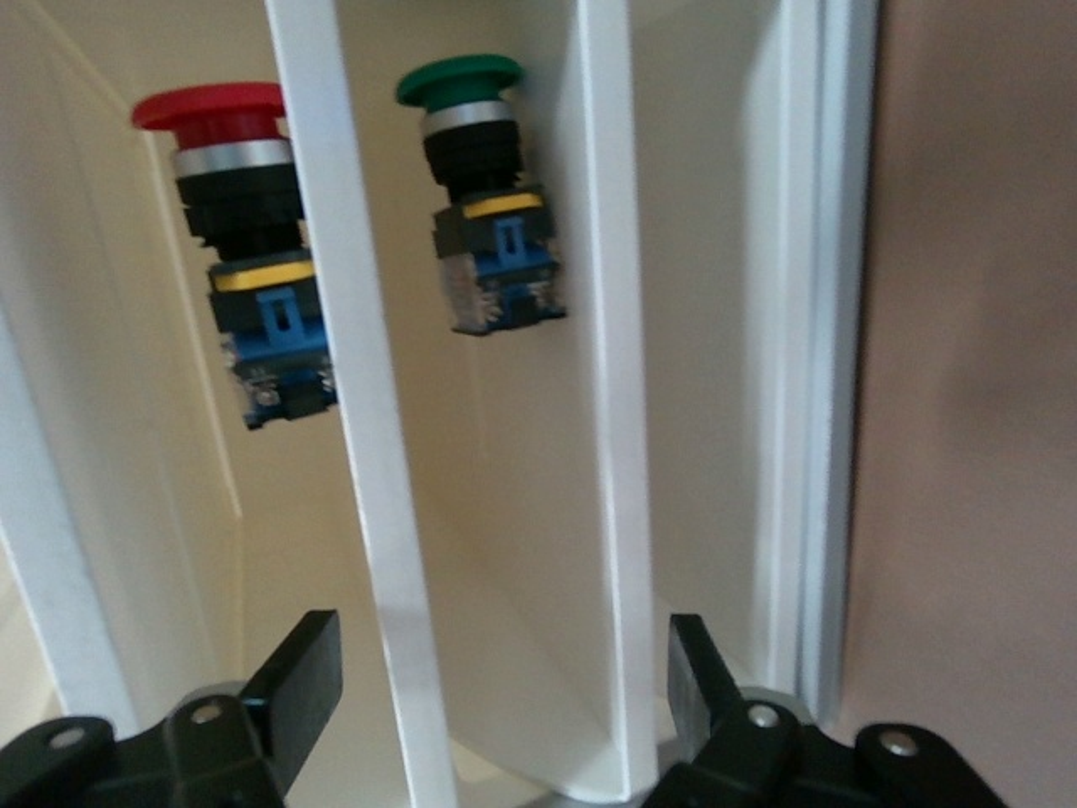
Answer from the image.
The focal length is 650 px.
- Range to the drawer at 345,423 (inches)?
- I'd estimate 5.6 inches.
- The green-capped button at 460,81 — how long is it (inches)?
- Around 1.4 inches, longest side.
